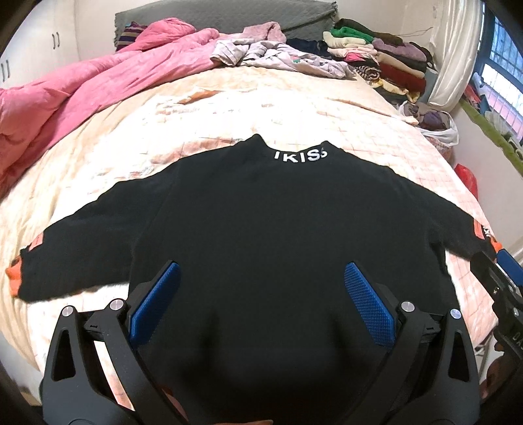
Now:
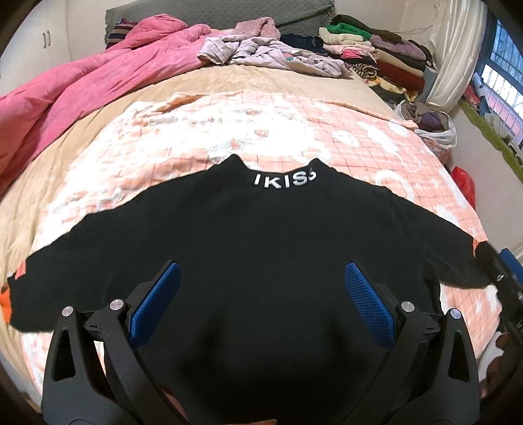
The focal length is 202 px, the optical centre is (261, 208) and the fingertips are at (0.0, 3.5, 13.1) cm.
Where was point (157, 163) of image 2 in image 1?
[186, 142]
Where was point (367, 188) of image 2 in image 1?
[372, 167]
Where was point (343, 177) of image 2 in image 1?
[350, 157]
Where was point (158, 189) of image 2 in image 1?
[188, 160]
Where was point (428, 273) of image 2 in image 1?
[433, 238]
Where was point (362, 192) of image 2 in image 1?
[367, 169]
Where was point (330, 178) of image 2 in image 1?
[339, 156]
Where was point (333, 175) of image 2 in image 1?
[341, 154]
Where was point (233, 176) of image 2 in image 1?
[256, 151]
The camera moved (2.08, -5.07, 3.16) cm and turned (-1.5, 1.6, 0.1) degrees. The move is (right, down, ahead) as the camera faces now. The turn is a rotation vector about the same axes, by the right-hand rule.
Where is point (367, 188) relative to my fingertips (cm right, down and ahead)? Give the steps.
In image 1: (372, 167)
Lens distortion: too large to triangulate
Depth ≈ 28.3 cm
Right of the camera ≈ 16.6 cm
Down from the camera ≈ -3.1 cm
From the fingertips = (right, down, depth) - fingertips = (16.6, -3.1, 28.3) - (0.0, 3.5, 13.1) = (16.6, -6.6, 15.2) cm
Between the fingers? no
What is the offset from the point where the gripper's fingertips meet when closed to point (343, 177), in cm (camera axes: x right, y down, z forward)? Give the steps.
In image 1: (350, 157)
Lens distortion: too large to triangulate
Depth ≈ 28.8 cm
Right of the camera ≈ 12.5 cm
Down from the camera ≈ -4.7 cm
From the fingertips = (right, down, depth) - fingertips = (12.5, -4.7, 28.8) - (0.0, 3.5, 13.1) = (12.5, -8.2, 15.7) cm
Between the fingers? no
